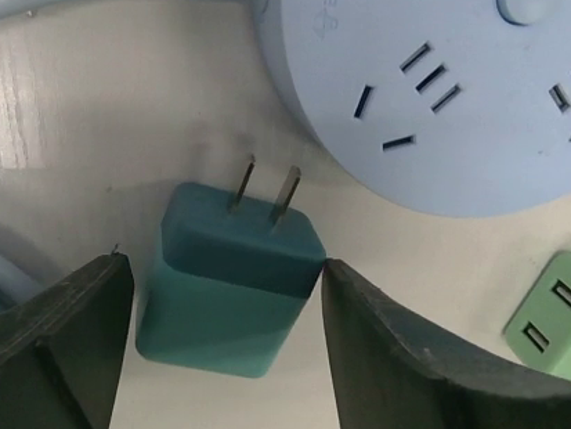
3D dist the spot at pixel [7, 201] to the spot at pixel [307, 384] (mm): 117
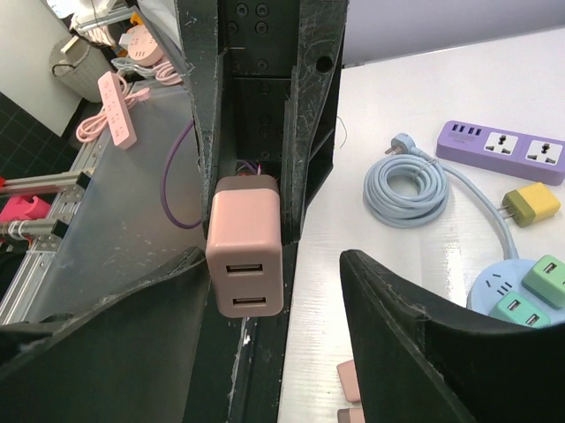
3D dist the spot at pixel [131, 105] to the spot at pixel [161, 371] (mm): 880
